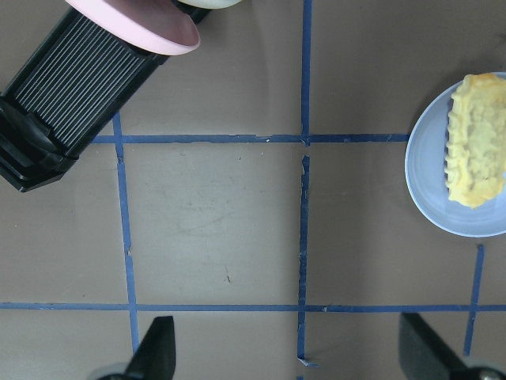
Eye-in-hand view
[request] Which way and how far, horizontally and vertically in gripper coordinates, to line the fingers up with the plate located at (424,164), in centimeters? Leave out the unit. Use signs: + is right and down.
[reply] [20.0, -5.7]
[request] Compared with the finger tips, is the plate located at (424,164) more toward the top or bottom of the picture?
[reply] top
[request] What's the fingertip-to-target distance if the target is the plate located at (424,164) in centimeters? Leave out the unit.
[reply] 37.9
